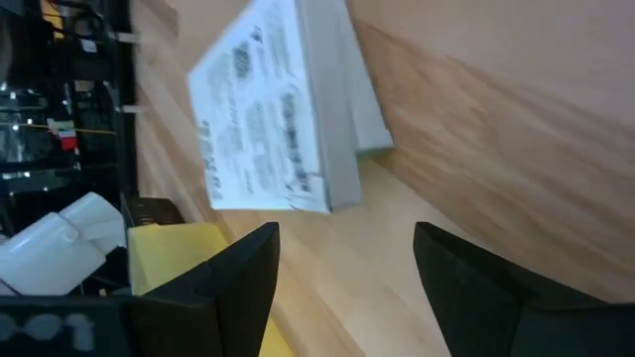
Give me the range from the camera to the printed packet at (268,118). Measure in millimeters.
=> 127
Quick one: depth of the spot at pixel (235,314), in millimeters?
=> 67
Tell me whether the spot at pixel (261,124) is closer to the camera than the spot at pixel (156,277).
=> yes
Which is nearest the camera out of the spot at pixel (149,56) and the spot at pixel (318,189)?
=> spot at pixel (318,189)
